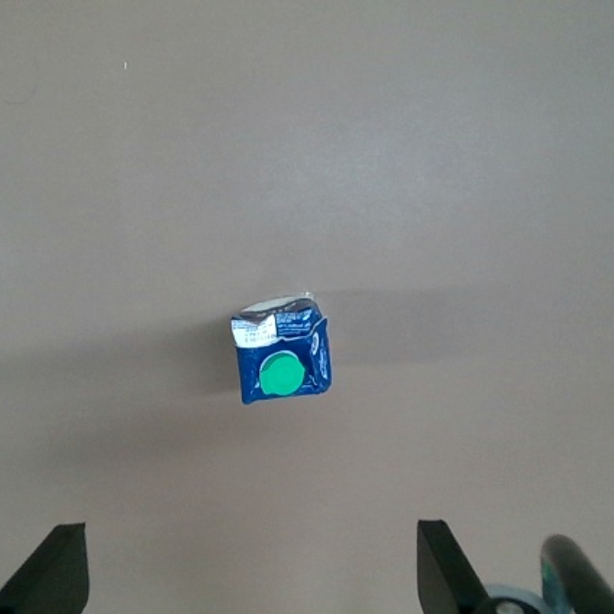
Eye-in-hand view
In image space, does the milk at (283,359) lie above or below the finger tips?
above
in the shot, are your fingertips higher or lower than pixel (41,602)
higher
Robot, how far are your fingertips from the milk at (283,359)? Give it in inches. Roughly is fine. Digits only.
10
